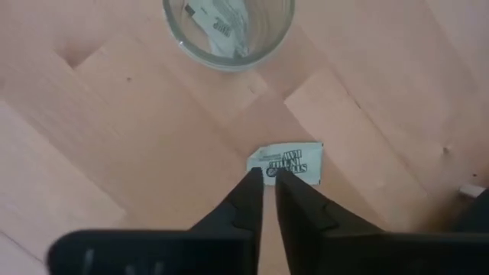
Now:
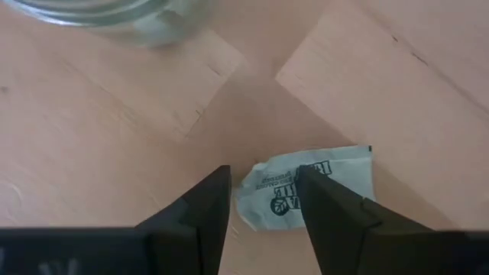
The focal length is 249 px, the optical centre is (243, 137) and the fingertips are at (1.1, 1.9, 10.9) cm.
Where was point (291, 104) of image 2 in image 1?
[288, 116]
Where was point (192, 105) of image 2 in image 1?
[235, 108]
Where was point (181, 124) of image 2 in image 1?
[227, 118]
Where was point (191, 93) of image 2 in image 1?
[236, 101]
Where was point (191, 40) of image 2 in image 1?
[243, 72]
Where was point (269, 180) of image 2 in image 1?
[267, 157]
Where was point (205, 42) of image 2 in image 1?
[250, 74]
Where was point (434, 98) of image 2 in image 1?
[361, 126]
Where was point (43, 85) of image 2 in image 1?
[153, 81]
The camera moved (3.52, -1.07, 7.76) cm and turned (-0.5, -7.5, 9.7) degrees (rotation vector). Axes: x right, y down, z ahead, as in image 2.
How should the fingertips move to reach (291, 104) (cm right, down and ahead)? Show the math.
Same point in image 1: (288, 116)
Lens distortion: small
Without the rotation = (288, 116) rotated by (0.5, 7.5, -9.7) degrees = (318, 103)
Parallax in x = 318 - 291 = 27 px
Pixels from centre = 318 - 243 = 75 px
Depth = (focal length * move right - pixels from centre * move ahead) / parallax = (249 * 3.52 - 75 * 7.76) / 27 = (876.48 - 582) / 27 = 294.48 / 27 = 10.9 cm
Right of the camera = (x - centre x) * depth / focal length = (291 - 243) * 10.9 / 249 = 2.1 cm
Down from the camera = (y - centre y) * depth / focal length = (104 - 137) * 10.9 / 249 = -1.4 cm
Offset = (right, down, depth) - fingertips = (2.1, -1.4, 10.9) - (1.1, 1.9, 10.9) = (1.0, -3.3, 0.0) cm
Would the fingertips close on that exact spot? no
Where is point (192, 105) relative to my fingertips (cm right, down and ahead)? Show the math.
Same point in image 1: (235, 108)
Lens distortion: small
Without the rotation = (235, 108) rotated by (0.5, 7.5, -9.7) degrees = (263, 105)
Parallax in x = 263 - 192 = 71 px
Pixels from centre = 263 - 243 = 20 px
Depth = (focal length * move right - pixels from centre * move ahead) / parallax = (249 * 3.52 - 20 * 7.76) / 71 = (876.48 - 155.2) / 71 = 721.28 / 71 = 10.2 cm
Right of the camera = (x - centre x) * depth / focal length = (192 - 243) * 10.2 / 249 = -2.1 cm
Down from the camera = (y - centre y) * depth / focal length = (105 - 137) * 10.2 / 249 = -1.3 cm
Offset = (right, down, depth) - fingertips = (-2.1, -1.3, 10.2) - (1.1, 1.9, 10.9) = (-3.2, -3.2, -0.7) cm
Would the fingertips close on that exact spot? no
